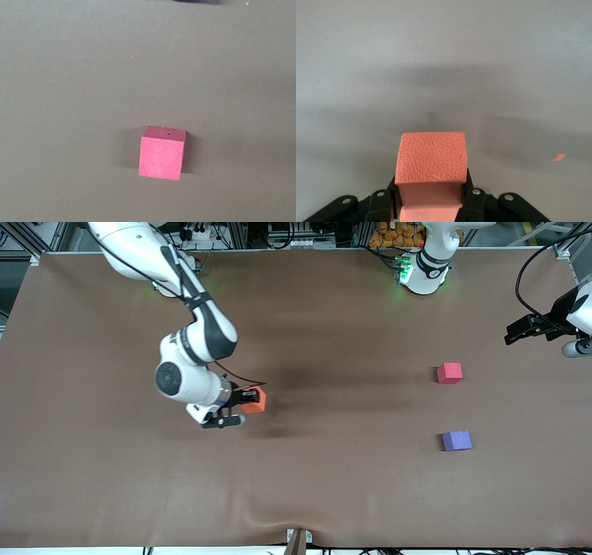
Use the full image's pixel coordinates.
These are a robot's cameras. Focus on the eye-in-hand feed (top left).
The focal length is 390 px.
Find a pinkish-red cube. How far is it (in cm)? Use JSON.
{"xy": [162, 155], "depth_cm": 55.0}
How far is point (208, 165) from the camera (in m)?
0.612
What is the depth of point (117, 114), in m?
0.595
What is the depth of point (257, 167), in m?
0.610
